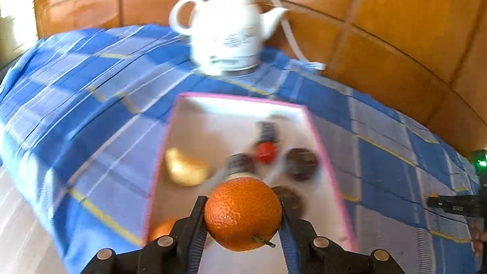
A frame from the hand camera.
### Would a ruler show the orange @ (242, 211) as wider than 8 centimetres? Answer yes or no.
No

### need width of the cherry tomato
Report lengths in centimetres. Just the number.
2.6

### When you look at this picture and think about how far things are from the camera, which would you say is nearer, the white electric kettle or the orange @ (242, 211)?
orange

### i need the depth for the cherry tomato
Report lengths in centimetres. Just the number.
24.6

